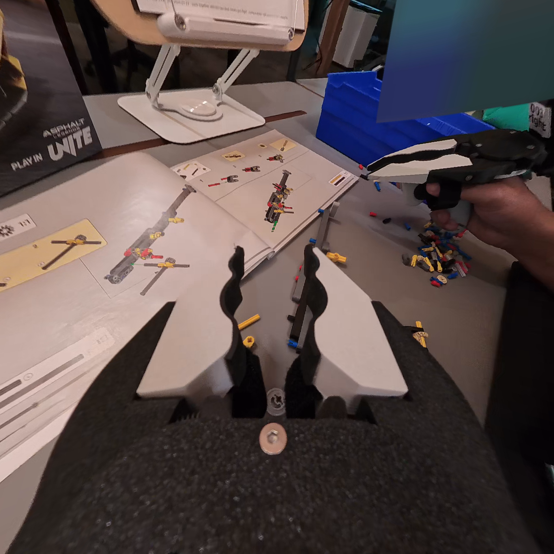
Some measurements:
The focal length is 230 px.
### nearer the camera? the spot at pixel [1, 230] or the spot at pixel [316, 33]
spot at pixel [1, 230]

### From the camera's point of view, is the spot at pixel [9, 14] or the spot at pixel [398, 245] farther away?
spot at pixel [398, 245]

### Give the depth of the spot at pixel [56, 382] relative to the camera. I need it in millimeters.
157

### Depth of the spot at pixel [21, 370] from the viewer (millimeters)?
156

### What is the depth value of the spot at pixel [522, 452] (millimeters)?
178

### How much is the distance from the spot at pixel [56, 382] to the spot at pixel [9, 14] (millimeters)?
294

